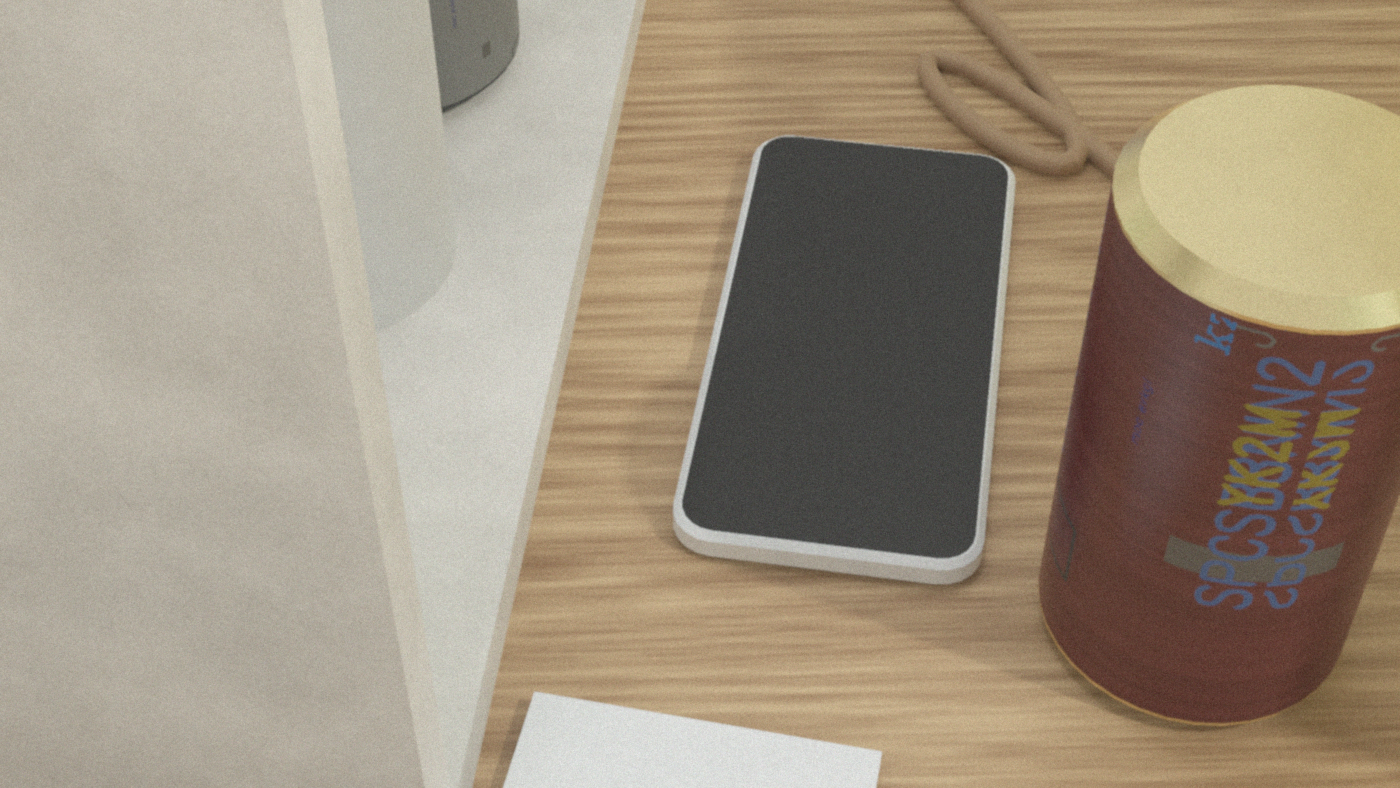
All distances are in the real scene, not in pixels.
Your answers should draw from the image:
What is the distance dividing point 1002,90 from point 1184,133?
8.08 inches

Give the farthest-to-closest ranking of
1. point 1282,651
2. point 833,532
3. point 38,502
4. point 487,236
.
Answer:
point 487,236, point 833,532, point 1282,651, point 38,502

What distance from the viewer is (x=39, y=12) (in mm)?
247

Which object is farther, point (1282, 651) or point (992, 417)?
point (992, 417)

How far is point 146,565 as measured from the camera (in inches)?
12.78

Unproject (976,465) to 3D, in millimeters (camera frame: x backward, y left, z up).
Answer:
(-464, -64, -16)

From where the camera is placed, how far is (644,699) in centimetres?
42.9

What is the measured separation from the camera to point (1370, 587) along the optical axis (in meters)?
0.449

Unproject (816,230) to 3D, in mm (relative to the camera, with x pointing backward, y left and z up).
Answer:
(-521, -30, 42)

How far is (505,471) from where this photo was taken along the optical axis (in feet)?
1.496

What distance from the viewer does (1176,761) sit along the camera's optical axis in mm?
418

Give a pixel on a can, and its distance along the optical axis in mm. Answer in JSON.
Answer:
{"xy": [1232, 406], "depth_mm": 354}

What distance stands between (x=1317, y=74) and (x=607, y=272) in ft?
0.715

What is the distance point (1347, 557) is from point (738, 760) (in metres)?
0.127

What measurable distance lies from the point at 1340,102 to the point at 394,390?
22.1 cm

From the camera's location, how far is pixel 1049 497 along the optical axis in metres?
0.468

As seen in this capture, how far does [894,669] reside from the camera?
434 mm
